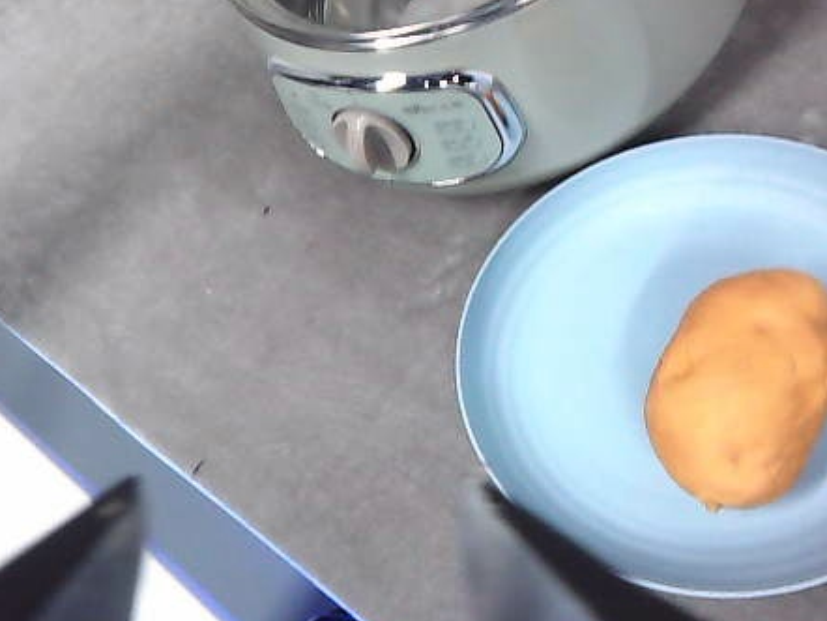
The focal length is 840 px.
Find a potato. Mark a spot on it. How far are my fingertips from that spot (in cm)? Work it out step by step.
Where the fingertips would meet: pixel (304, 498), depth ≈ 13.4 cm
Potato: pixel (747, 384), depth ≈ 30.5 cm
Forward = object depth - fingertip depth = 30.5 - 13.4 = 17.1 cm
Right of the fingertips ≈ 15.9 cm
Down from the fingertips ≈ -0.8 cm
Total distance = √(forward² + right² + down²) = √(17.1² + 15.9² + (-0.8)²) = 23.4 cm
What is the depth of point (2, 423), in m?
0.53
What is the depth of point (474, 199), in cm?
45.0
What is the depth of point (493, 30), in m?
0.32
